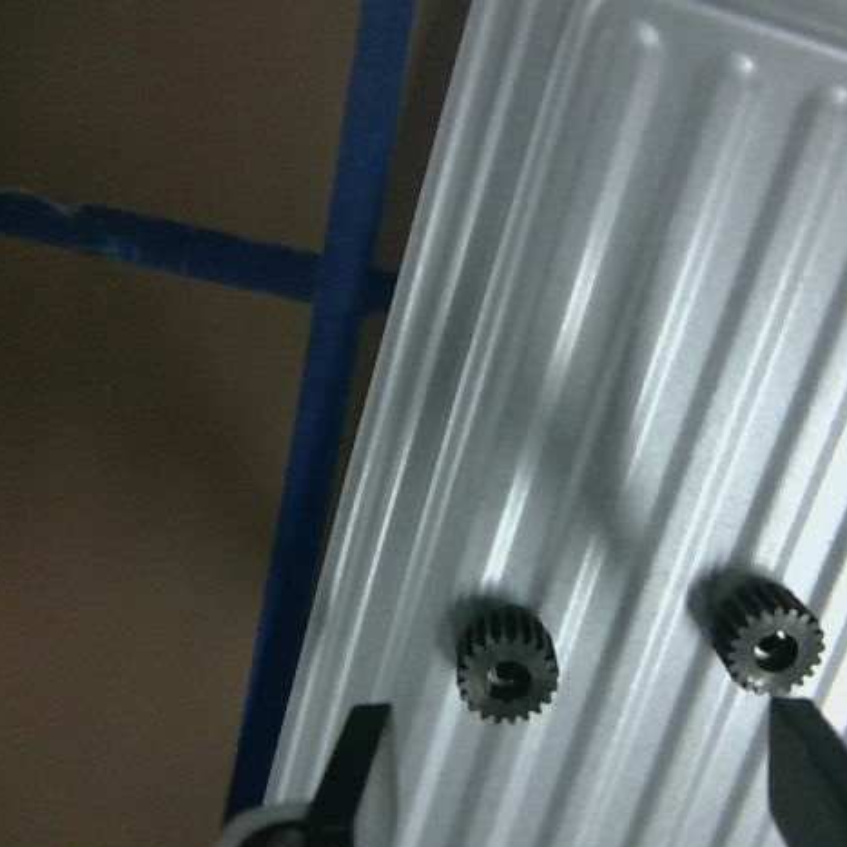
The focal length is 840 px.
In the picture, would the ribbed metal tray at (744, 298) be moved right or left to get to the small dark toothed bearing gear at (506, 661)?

left

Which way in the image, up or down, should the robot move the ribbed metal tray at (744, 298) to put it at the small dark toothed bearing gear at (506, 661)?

down

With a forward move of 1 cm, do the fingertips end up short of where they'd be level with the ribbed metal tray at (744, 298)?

yes

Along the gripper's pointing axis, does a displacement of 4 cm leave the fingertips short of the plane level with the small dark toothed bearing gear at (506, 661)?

no

